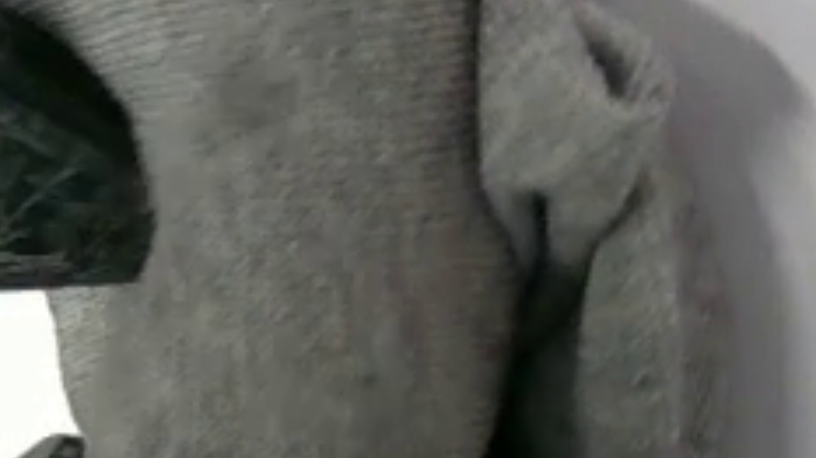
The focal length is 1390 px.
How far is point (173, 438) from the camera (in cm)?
11.5
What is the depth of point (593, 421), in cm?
11.9
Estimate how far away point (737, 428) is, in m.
0.120
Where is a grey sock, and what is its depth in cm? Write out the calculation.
Location: (415, 218)
Edges: (73, 401), (709, 371)
Apparent size = √((709 - 73)² + (401 - 371)²) = 637 px
Actual size ≈ 5.5 cm
Distance from the camera = focal length · actual size / apparent size = 1390 · 5.5 / 637 = 12.0 cm
